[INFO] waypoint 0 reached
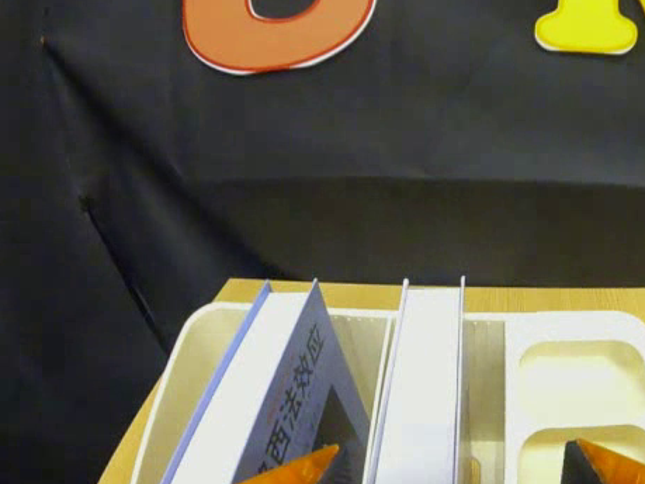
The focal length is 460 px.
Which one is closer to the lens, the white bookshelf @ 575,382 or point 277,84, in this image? the white bookshelf @ 575,382
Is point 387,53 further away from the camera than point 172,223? no
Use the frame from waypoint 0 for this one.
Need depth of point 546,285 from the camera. 54.8 cm
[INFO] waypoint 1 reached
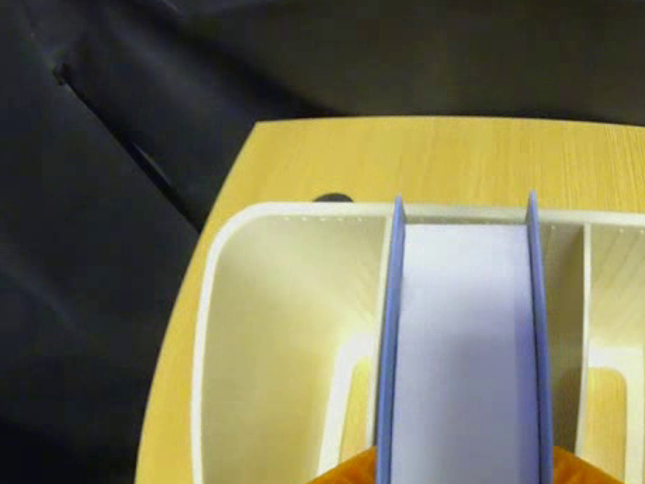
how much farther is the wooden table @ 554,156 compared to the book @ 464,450 30.1 cm
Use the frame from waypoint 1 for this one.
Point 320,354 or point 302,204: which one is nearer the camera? point 302,204
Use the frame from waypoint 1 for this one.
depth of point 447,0 32.8 cm
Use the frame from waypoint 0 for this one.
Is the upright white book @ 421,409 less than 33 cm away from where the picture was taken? yes
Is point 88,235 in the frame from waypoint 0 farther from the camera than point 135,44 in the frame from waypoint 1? yes
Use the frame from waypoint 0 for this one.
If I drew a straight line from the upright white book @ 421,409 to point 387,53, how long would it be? 44.2 cm
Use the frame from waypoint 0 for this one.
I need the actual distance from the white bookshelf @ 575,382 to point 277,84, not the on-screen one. 48.3 cm
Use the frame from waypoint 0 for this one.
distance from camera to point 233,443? 16.9 cm
